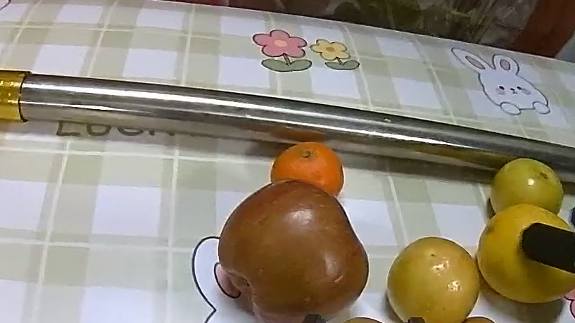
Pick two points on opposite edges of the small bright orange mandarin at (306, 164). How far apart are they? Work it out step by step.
Physical size ≈ 3.7 cm
Edges: (276, 158), (343, 173)
Size in pixels = √((343 - 276)² + (173 - 158)²) = 69 px
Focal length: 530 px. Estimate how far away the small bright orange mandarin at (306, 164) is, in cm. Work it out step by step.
Distance from the camera = focal length × physical size / size in pixels = 530 × 3.7 / 69 = 28.4 cm
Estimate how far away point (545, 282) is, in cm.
27.2
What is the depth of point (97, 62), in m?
0.318
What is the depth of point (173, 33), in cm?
36.2
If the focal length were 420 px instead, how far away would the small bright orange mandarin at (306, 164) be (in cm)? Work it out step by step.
Distance from the camera = focal length × physical size / size in pixels = 420 × 3.7 / 69 = 22.5 cm
